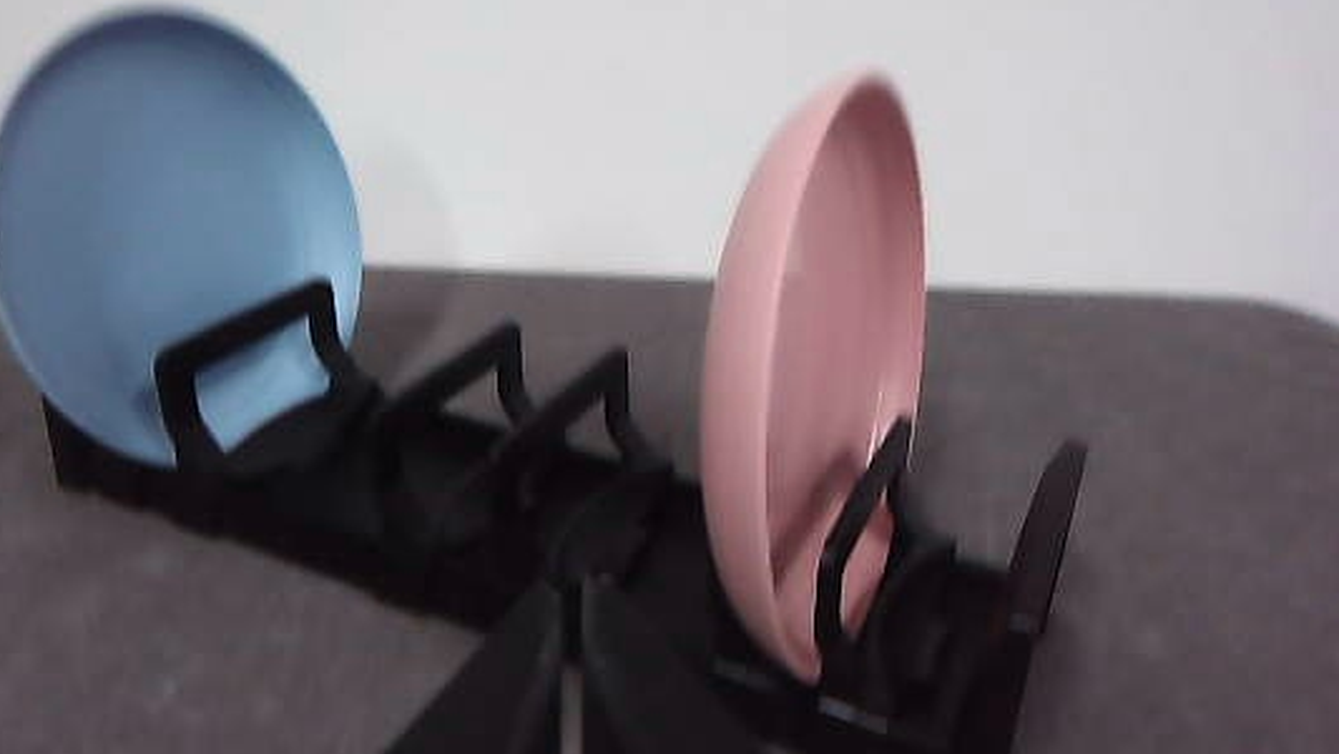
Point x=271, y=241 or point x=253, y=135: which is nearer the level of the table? point x=271, y=241
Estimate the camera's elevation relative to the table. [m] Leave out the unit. 0.273
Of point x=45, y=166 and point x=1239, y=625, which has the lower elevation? point x=1239, y=625
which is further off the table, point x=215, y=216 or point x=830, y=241 point x=830, y=241
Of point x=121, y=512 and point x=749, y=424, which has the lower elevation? point x=121, y=512
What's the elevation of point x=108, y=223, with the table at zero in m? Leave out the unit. 0.115
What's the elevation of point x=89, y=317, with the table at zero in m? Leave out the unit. 0.084
